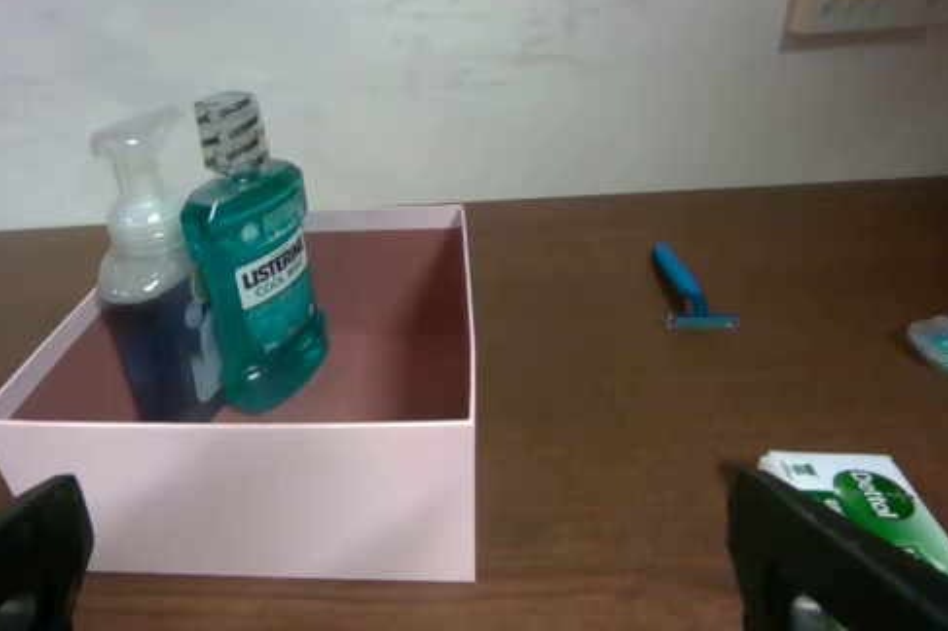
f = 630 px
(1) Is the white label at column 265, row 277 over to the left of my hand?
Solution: Yep.
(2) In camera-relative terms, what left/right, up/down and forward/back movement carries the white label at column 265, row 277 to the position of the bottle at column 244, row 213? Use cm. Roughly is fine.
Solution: 1 cm left / 3 cm up / 2 cm back.
